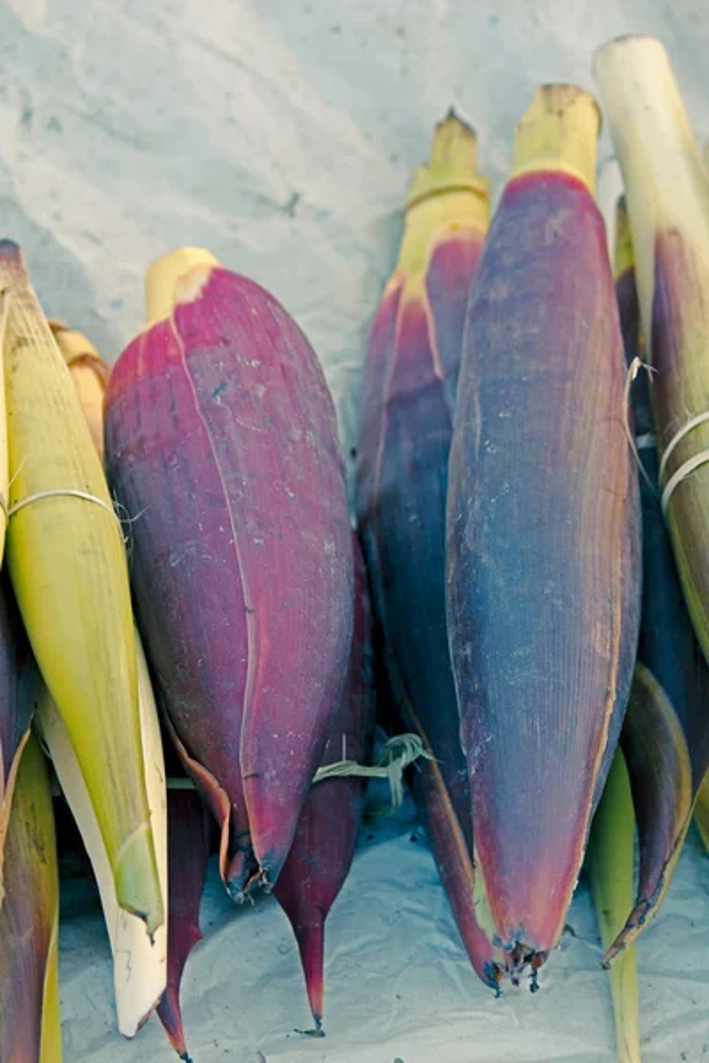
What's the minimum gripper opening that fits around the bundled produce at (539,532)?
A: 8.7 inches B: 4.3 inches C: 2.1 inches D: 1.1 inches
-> C
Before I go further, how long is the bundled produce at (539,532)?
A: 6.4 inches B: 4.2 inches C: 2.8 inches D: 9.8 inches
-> D
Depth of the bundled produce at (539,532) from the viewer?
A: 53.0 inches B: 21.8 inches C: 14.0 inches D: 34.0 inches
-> B
